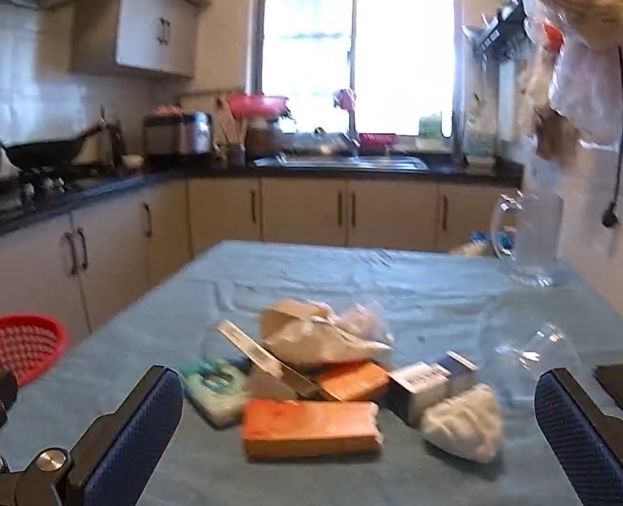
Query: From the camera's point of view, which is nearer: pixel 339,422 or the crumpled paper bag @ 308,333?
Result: pixel 339,422
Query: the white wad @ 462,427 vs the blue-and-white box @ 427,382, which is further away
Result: the blue-and-white box
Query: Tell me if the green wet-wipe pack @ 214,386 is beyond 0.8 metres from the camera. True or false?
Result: false
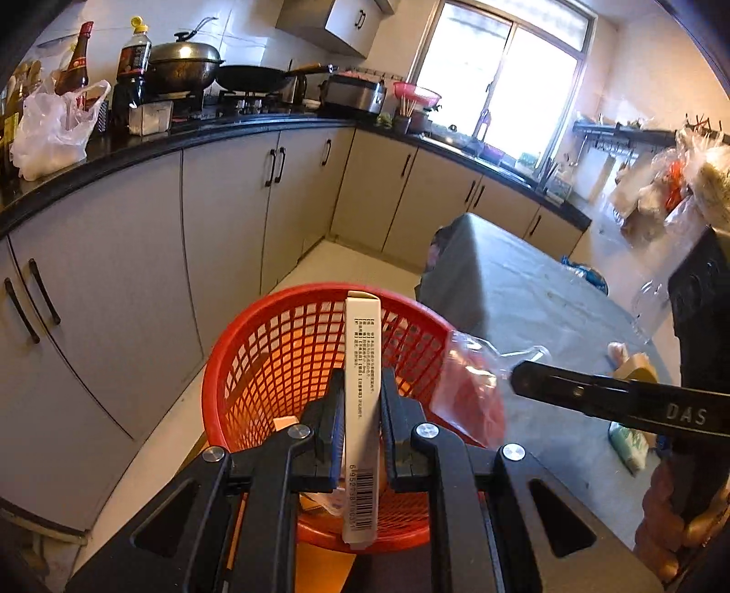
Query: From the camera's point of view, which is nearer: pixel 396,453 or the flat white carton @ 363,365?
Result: pixel 396,453
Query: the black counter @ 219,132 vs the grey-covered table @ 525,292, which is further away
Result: the black counter
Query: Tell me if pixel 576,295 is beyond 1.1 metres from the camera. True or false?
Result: false
